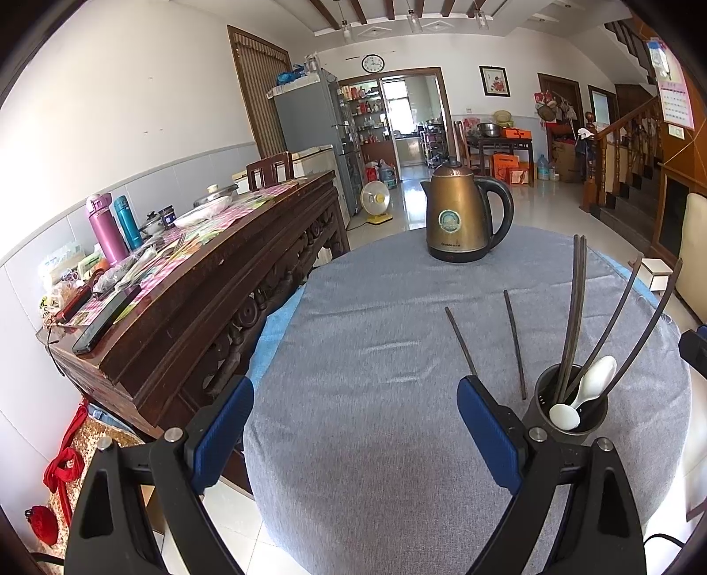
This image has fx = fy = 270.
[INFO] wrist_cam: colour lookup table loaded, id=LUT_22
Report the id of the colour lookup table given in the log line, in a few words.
LUT_22
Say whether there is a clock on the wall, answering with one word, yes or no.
Yes
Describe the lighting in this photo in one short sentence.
The room is brightly and fairly evenly lit.
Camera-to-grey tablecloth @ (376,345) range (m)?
Around 0.430m
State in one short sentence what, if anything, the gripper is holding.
The gripper is open and holding nothing.
